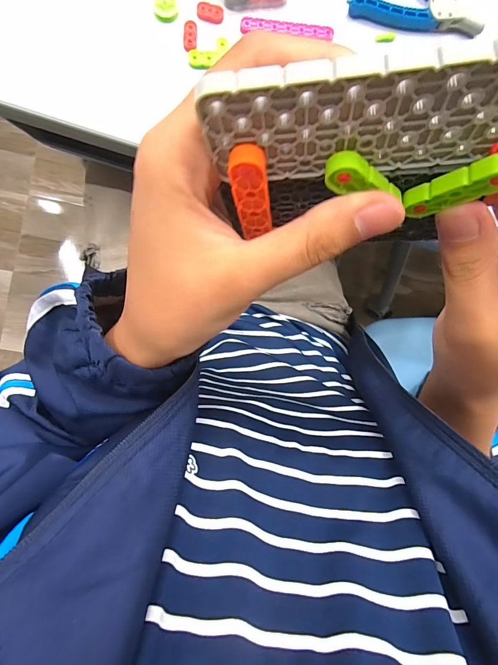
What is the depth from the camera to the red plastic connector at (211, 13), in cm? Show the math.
Edges: (196, 13), (223, 13)
Physical size parallel to the image plane ≈ 2.5 cm
Size in the image = 223 − 196 = 27 px
Focal length ≈ 350 px
Distance from the camera = focal length × physical size ÷ size in the image = 350 × 2.5 ÷ 27 = 32.4 cm
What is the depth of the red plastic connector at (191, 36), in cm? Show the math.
Edges: (190, 20), (190, 51)
Physical size parallel to the image plane ≈ 2.8 cm
Size in the image = 51 − 20 = 31 px
Distance from the camera = focal length × physical size ÷ size in the image = 350 × 2.8 ÷ 31 = 31.6 cm
